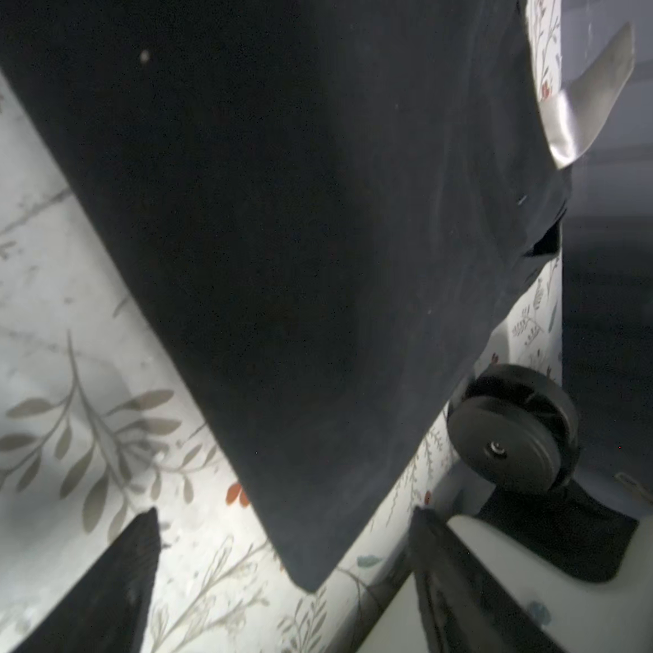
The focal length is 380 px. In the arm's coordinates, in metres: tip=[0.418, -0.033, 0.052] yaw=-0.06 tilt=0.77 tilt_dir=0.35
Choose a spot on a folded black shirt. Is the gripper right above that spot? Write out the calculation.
Folded black shirt: pixel (299, 243)
Going straight down, the gripper lands at: (203, 469)
Offset right in the picture ~ 0.018 m
Offset up in the picture ~ 0.067 m
Picture right, in the arm's axes = (cos(yaw), sin(yaw)) = (cos(-0.06), sin(-0.06)) = (0.998, -0.060)
Picture up, in the arm's axes = (-sin(yaw), cos(yaw)) = (0.060, 0.998)
Move = offset right * picture right + offset up * picture up = 0.018 * (0.998, -0.060) + 0.067 * (0.060, 0.998) = (0.022, 0.066) m
Goal = tip + move = (0.418, -0.033) + (0.022, 0.066) = (0.440, 0.033) m
Length of the move = sqrt(0.022**2 + 0.066**2) = 0.070 m
Lined up (within 0.02 m)? 0.070 >= 0.02, so no
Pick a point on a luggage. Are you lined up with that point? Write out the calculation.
Luggage: pixel (560, 562)
Going straight down, the gripper lands at: (203, 469)
Offset right in the picture ~ 0.157 m
Offset up in the picture ~ -0.080 m
Picture right, in the arm's axes = (cos(yaw), sin(yaw)) = (cos(-0.06), sin(-0.06)) = (0.998, -0.060)
Picture up, in the arm's axes = (-sin(yaw), cos(yaw)) = (0.060, 0.998)
Move = offset right * picture right + offset up * picture up = 0.157 * (0.998, -0.060) + (-0.080) * (0.060, 0.998) = (0.152, -0.089) m
Goal = tip + move = (0.418, -0.033) + (0.152, -0.089) = (0.570, -0.122) m
Length of the move = sqrt(0.152**2 + (-0.089)**2) = 0.176 m
Lined up (within 0.02 m)? 0.176 >= 0.02, so no
